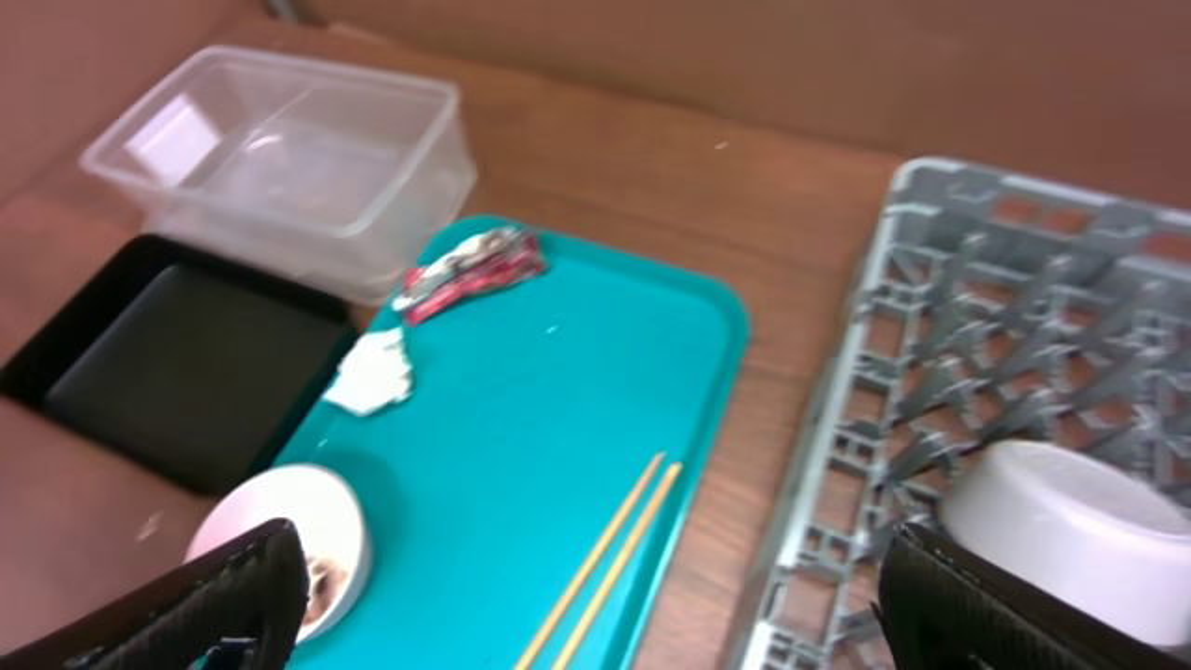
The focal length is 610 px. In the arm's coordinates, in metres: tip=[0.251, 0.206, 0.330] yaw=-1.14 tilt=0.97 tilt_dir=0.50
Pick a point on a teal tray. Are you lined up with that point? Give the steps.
Teal tray: at (577, 365)
Spot straight below the gripper: (642, 659)
Error right in the picture ≈ -0.046 m
Error up in the picture ≈ 0.215 m
Picture right, in the arm's axes = (cos(yaw), sin(yaw)) = (cos(-1.14), sin(-1.14)) = (0.418, -0.909)
Picture up, in the arm's axes = (-sin(yaw), cos(yaw)) = (0.909, 0.418)
Move = error right × picture right + error up × picture up = -0.046 × (0.418, -0.909) + 0.215 × (0.909, 0.418) = (0.176, 0.132) m
Target = tip + move = (0.251, 0.206) + (0.176, 0.132) = (0.427, 0.338) m
Length of the move = √(0.176² + 0.132²) = 0.220 m
Lined up (within 0.02 m)? 0.220 ≥ 0.02, so no
